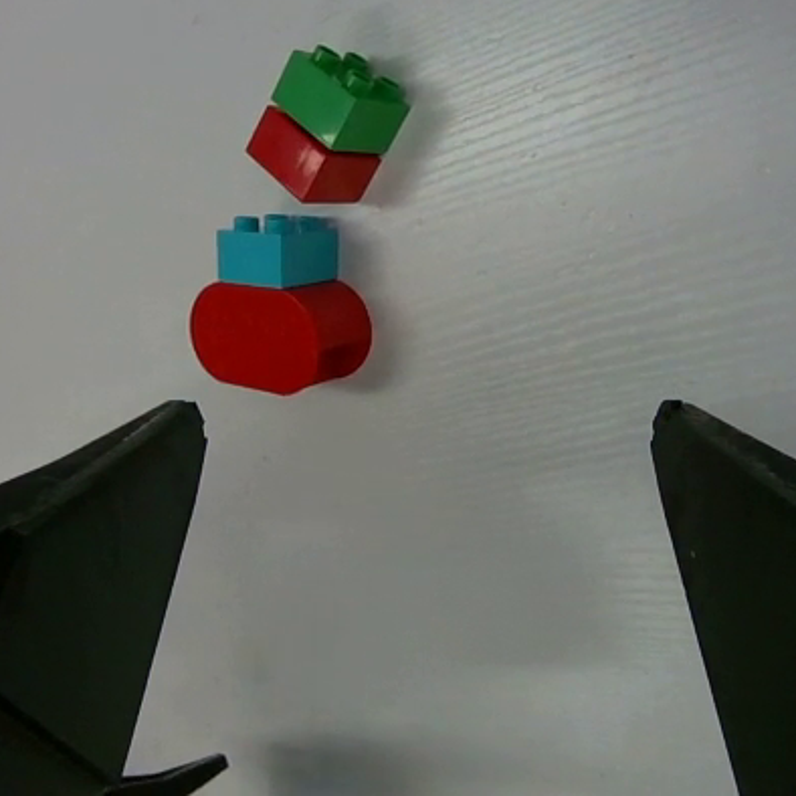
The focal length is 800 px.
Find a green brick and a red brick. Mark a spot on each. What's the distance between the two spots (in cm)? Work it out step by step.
Green brick: at (338, 97), depth ≈ 25.2 cm
Red brick: at (314, 160), depth ≈ 26.0 cm
Gap in the image plane ≈ 2.0 cm
Depth gap = 26.0 - 25.2 = 0.8 cm
Distance = √(gap in the image plane² + depth gap²) = √(2.0² + 0.8²) = 2.2 cm
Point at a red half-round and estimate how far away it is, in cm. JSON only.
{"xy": [279, 334], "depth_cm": 27.7}
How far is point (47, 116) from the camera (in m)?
0.384
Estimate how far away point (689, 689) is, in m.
0.246
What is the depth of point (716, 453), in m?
0.114
